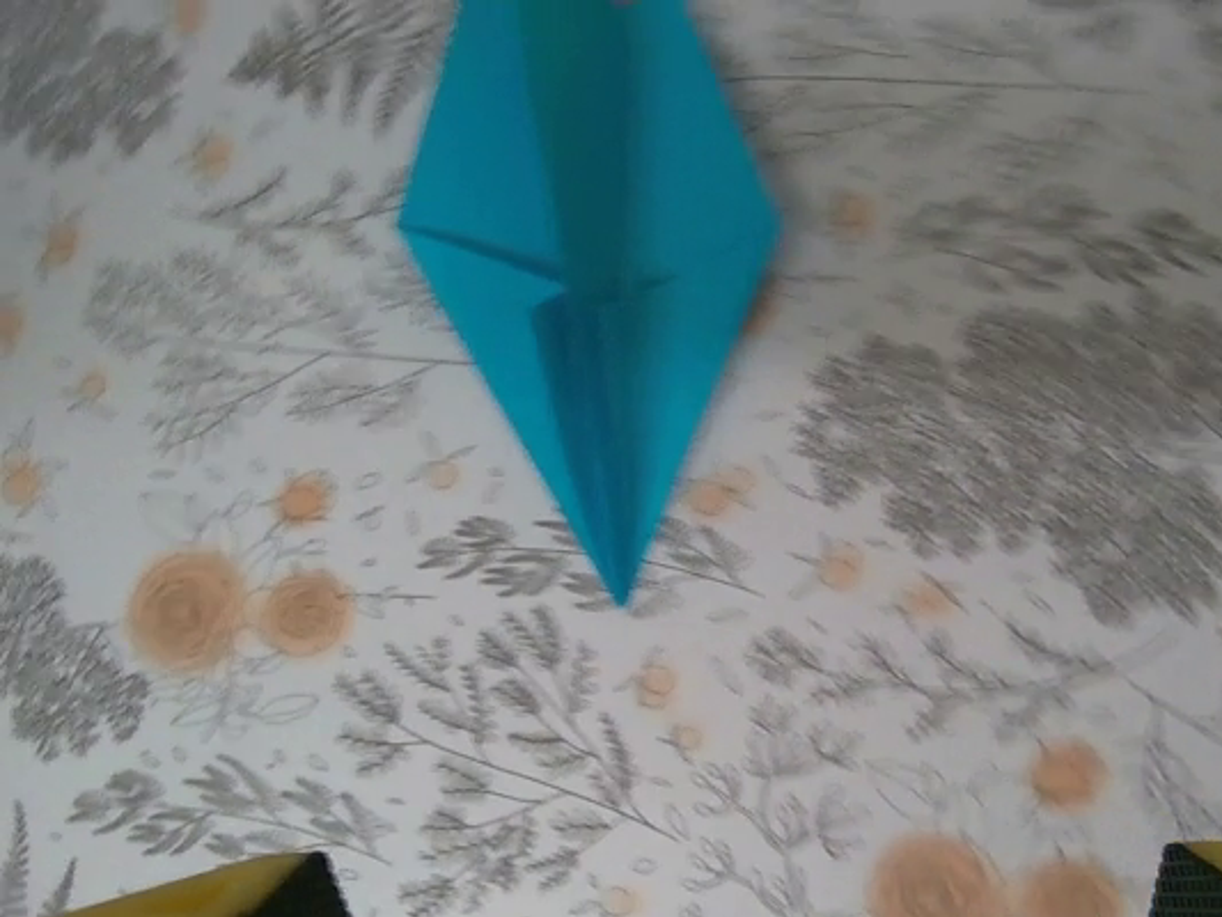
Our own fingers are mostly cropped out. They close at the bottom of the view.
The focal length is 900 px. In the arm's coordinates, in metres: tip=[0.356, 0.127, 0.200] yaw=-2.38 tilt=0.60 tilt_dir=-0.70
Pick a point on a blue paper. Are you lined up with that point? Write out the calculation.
Blue paper: at (588, 223)
Going straight down, the gripper lands at: (790, 756)
Error right in the picture ≈ -0.059 m
Error up in the picture ≈ 0.167 m
Picture right, in the arm's axes = (cos(yaw), sin(yaw)) = (cos(-2.38), sin(-2.38)) = (-0.724, -0.690)
Picture up, in the arm's axes = (-sin(yaw), cos(yaw)) = (0.690, -0.724)
Move = error right × picture right + error up × picture up = -0.059 × (-0.724, -0.690) + 0.167 × (0.690, -0.724) = (0.158, -0.080) m
Target = tip + move = (0.356, 0.127) + (0.158, -0.080) = (0.514, 0.047) m
Length of the move = √(0.158² + (-0.080)²) = 0.177 m
Lined up (within 0.02 m)? 0.177 ≥ 0.02, so no
